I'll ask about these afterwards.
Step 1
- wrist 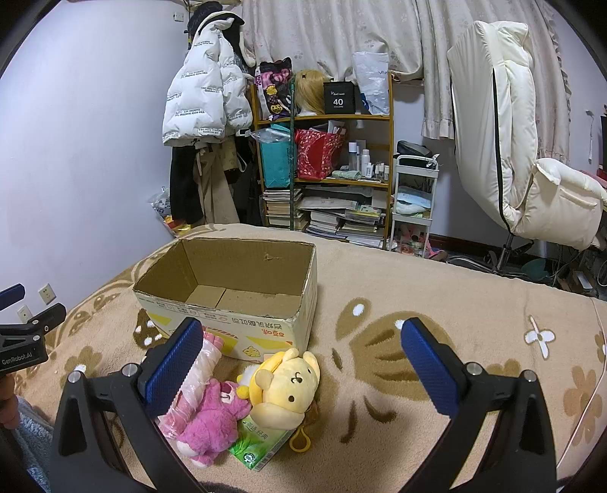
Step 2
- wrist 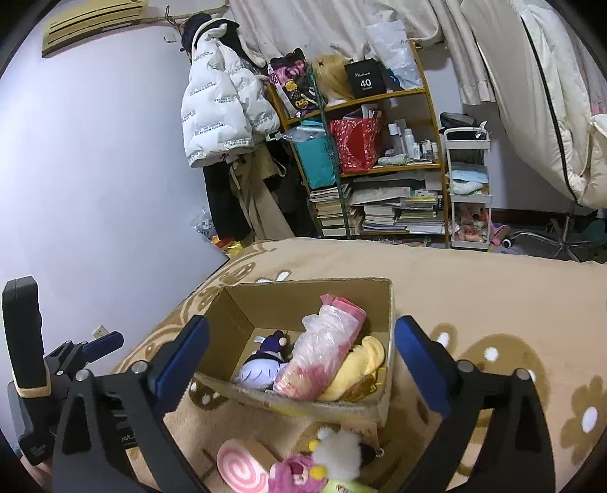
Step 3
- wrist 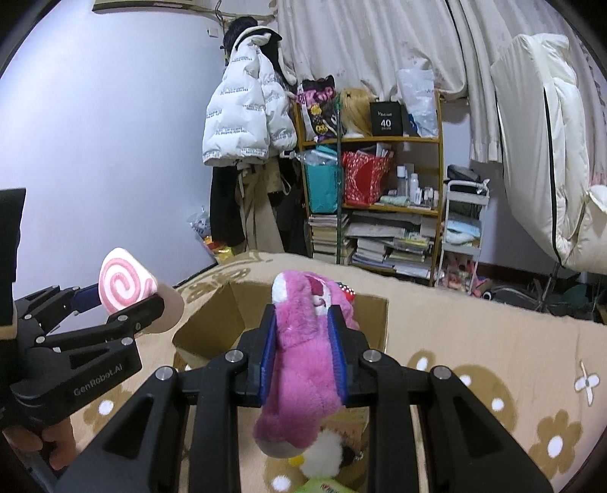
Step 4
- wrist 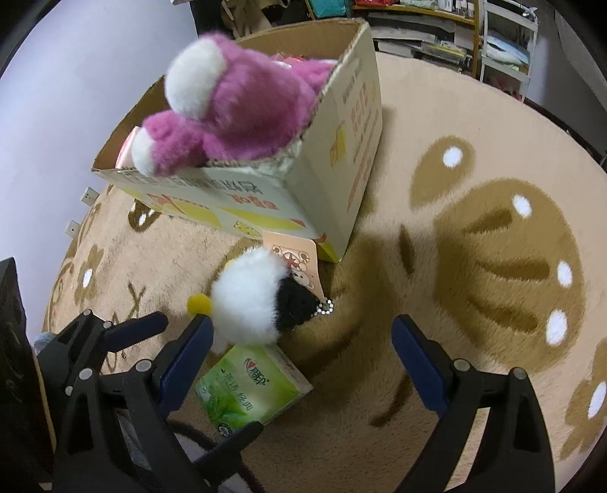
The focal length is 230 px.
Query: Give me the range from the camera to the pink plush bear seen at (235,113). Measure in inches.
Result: 2.0 inches
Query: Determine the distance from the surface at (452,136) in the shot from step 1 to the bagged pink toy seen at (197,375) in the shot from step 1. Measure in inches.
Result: 47.2 inches
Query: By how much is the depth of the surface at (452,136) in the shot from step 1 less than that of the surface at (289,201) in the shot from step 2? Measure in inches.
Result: 18.4 inches
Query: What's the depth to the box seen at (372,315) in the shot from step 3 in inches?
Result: 11.7 inches
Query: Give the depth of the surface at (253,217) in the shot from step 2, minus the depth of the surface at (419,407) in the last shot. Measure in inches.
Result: 45.2 inches
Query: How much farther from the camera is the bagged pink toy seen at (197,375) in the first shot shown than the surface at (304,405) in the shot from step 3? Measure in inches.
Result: 4.4 inches
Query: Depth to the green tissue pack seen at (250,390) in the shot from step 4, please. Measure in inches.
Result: 4.8 inches
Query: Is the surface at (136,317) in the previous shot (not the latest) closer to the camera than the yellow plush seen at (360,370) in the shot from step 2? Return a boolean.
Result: true
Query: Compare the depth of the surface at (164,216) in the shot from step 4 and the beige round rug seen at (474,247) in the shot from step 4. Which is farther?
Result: the surface at (164,216) in the shot from step 4
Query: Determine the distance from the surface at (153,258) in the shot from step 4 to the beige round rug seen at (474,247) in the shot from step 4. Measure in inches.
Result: 12.2 inches
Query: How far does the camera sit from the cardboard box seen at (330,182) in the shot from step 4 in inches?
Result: 4.0 inches
